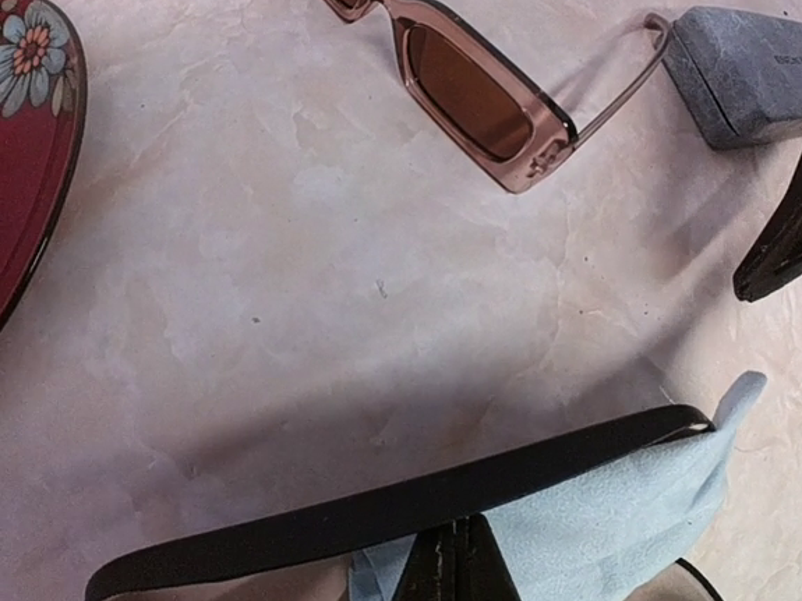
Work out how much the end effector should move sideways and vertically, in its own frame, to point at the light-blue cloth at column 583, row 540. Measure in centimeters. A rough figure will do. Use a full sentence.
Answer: To center the light-blue cloth at column 583, row 540 on the tool axis, the gripper moves 3 centimeters right and 2 centimeters down.
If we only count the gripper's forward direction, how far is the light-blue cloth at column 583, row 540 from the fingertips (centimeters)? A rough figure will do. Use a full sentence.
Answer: Ignoring sideways offset, the light-blue cloth at column 583, row 540 is ahead of the fingertips along the gripper's pointing direction by 1 centimeter.
